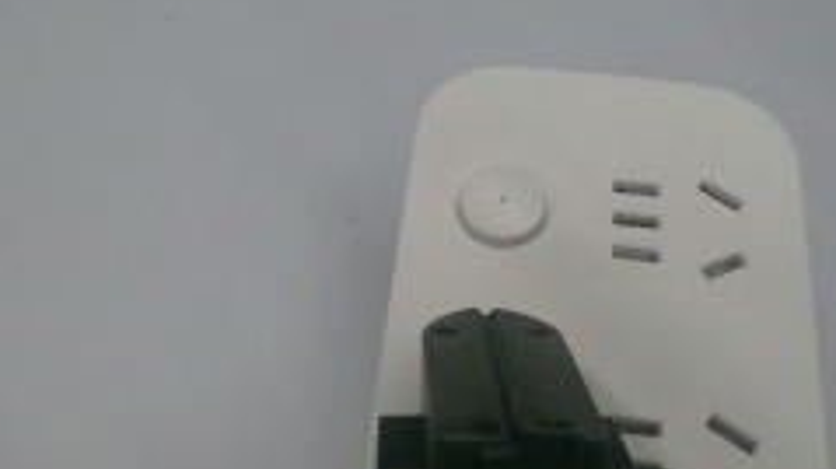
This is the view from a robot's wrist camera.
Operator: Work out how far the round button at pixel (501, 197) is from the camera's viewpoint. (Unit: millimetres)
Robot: 127mm
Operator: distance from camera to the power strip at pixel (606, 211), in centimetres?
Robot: 13cm
